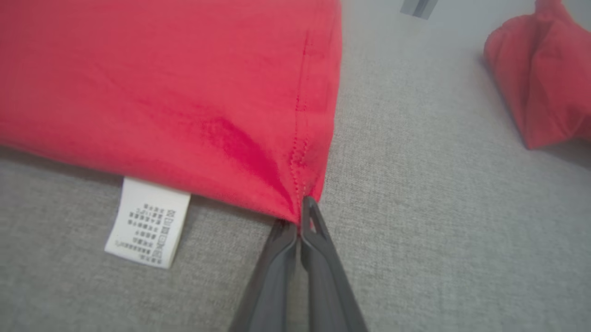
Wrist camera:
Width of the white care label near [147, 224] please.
2.6cm.

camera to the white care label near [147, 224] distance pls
8.6cm.

